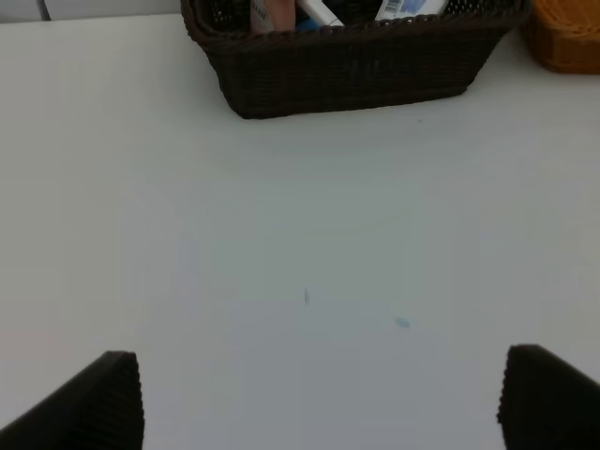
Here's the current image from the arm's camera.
<question>Depth of point column 86, row 168 from the viewer?</question>
<answer>I'd say 18.2 inches.</answer>
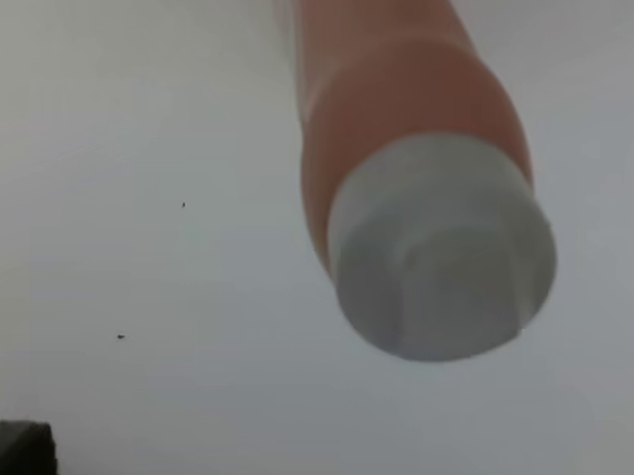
<question>Depth of point column 326, row 425 from the viewer?</question>
<answer>I'd say 11.2 inches.</answer>
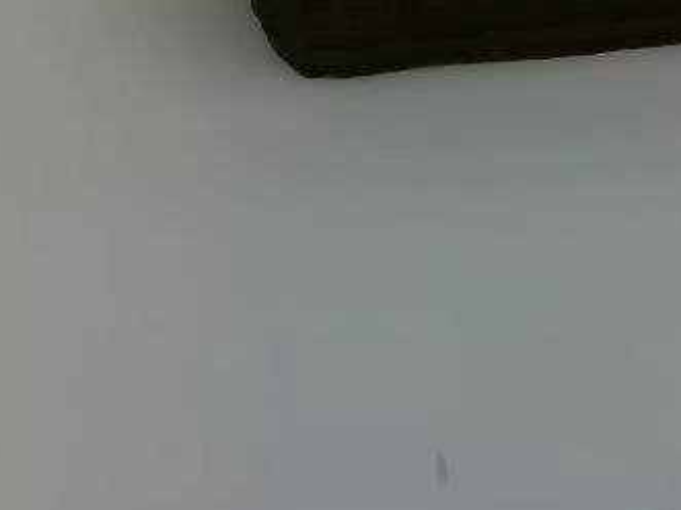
<question>Depth of point column 128, row 321 from the viewer?</question>
<answer>I'd say 16.9 inches.</answer>
